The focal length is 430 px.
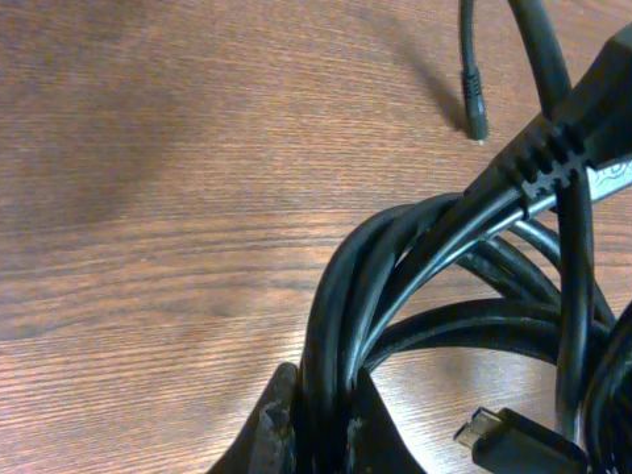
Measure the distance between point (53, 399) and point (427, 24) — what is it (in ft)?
0.801

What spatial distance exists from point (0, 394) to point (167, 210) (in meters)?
0.088

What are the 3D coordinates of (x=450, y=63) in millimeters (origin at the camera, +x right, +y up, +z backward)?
(74, 95, -232)

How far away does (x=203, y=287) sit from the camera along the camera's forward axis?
183mm

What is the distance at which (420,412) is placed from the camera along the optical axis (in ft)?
0.731

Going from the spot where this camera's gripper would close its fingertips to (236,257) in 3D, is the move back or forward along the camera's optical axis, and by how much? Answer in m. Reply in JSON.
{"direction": "forward", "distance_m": 0.093}

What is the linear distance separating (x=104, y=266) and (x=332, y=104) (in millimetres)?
123

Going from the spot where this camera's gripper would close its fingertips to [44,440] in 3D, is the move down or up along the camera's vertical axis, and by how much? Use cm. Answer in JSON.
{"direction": "down", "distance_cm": 4.2}

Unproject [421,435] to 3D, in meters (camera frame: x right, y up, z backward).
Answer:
(0.056, -0.105, -0.223)

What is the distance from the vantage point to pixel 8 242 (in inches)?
6.21

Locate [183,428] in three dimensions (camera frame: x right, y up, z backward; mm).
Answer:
(-55, -80, -179)

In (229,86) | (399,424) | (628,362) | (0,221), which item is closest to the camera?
(628,362)

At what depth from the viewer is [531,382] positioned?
252 millimetres

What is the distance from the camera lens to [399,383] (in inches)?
8.58

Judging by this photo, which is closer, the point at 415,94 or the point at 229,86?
the point at 229,86

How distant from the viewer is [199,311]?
182mm

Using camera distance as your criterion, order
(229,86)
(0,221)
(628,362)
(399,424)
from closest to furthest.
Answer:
(628,362)
(0,221)
(229,86)
(399,424)

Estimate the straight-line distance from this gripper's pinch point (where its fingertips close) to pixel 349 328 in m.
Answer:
0.025

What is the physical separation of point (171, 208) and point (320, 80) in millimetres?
91

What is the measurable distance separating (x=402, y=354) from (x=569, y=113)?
166 mm

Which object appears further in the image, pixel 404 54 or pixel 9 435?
pixel 404 54

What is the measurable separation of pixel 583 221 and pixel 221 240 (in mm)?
141

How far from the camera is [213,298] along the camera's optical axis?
0.605ft

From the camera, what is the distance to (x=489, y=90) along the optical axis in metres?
0.241

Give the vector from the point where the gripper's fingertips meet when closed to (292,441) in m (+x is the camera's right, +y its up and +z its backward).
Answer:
(-0.006, 0.004, 0.033)

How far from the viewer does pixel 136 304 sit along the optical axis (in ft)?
0.568

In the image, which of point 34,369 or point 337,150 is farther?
point 337,150
